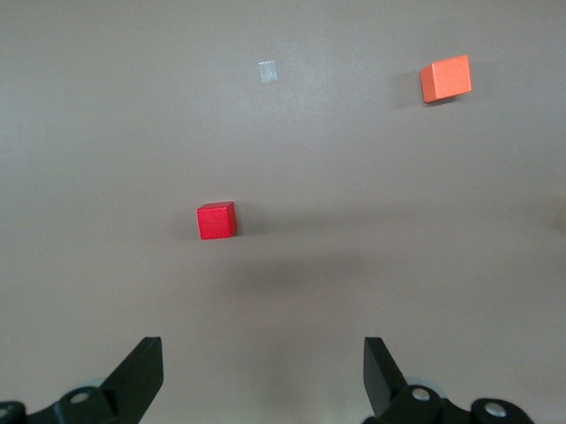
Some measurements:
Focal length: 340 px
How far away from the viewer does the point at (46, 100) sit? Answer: Roughly 53.5 cm.
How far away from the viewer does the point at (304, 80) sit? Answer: Roughly 52.0 cm.
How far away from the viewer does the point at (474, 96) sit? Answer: Roughly 51.7 cm.
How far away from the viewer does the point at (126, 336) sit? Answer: Roughly 61.0 cm.
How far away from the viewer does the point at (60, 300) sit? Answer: Roughly 60.1 cm.
